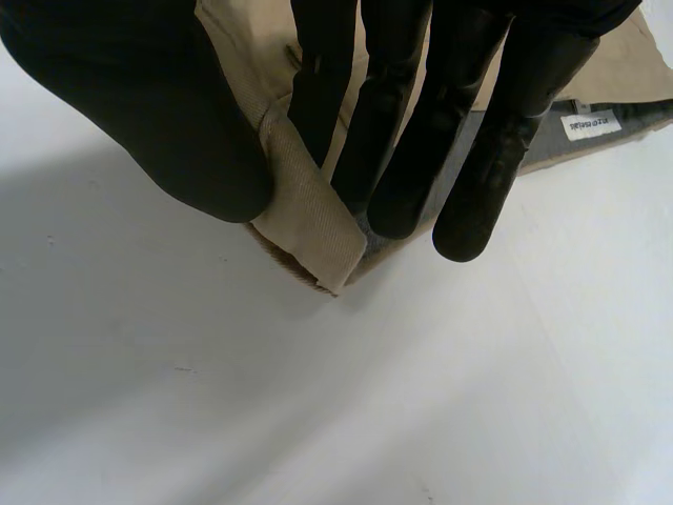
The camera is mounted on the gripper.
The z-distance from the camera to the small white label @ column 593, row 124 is 27.4 cm.
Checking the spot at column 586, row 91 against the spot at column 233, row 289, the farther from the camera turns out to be the spot at column 586, row 91.
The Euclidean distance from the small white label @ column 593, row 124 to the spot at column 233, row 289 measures 26.3 cm.
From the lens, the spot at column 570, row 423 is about 20.6 cm away.
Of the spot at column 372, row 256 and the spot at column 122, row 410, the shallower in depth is the spot at column 122, row 410.
